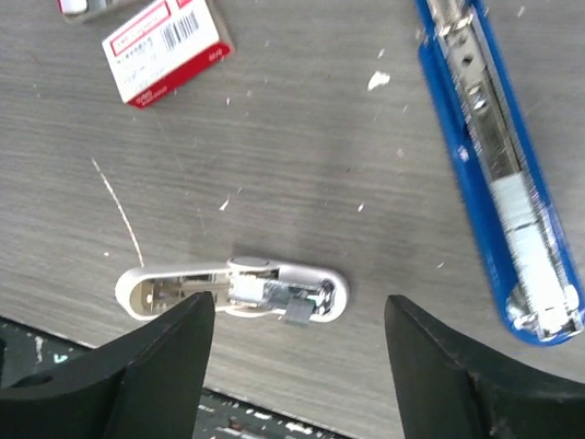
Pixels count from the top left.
1. What is the projected distance from the fingertips to the red-and-white cardboard box at (177, 36) along the approach direction?
I'd say 148 mm.
2. What's the horizontal offset of the red-and-white cardboard box at (177, 36) from the tool tip in this view?
From here, 64 mm left.
